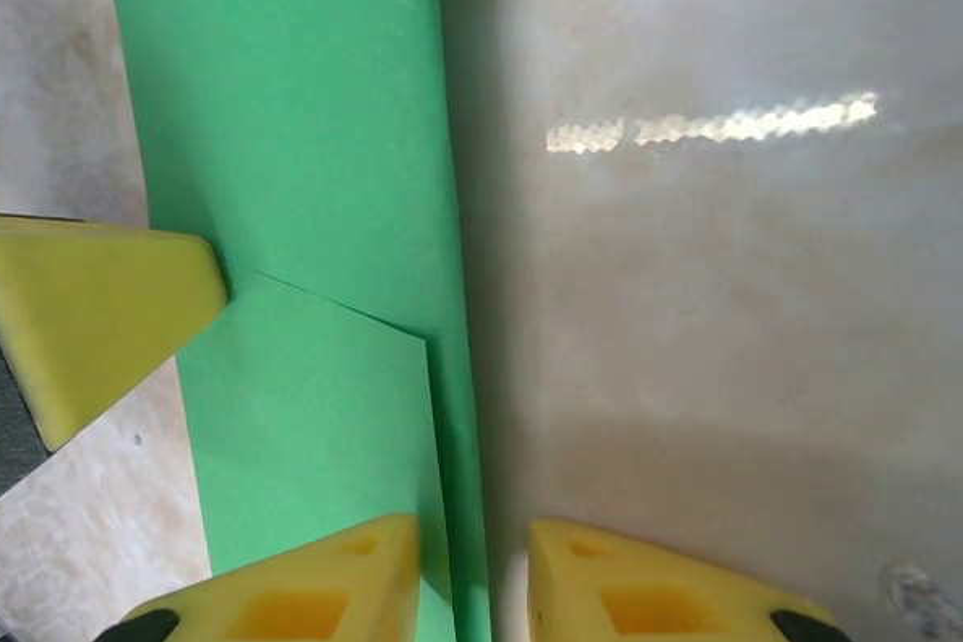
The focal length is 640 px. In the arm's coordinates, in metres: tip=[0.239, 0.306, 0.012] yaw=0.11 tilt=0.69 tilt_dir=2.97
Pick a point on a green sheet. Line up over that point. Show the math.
Green sheet: at (279, 26)
Spot straight below the gripper: (476, 542)
Offset right in the image: about -0.032 m
Offset up in the image: about 0.073 m
Image right, in the arm's axes = (cos(yaw), sin(yaw)) = (cos(0.11), sin(0.11)) = (0.994, 0.110)
Image up, in the arm's axes = (-sin(yaw), cos(yaw)) = (-0.110, 0.994)
Move = offset right * image right + offset up * image up = -0.032 * (0.994, 0.110) + 0.073 * (-0.110, 0.994) = (-0.040, 0.069) m
Target = tip + move = (0.239, 0.306) + (-0.040, 0.069) = (0.199, 0.375) m
Distance to move = sqrt((-0.040)^2 + 0.069^2) = 0.080 m
Already lined up (within 0.02 m)? 0.080 >= 0.02, so no
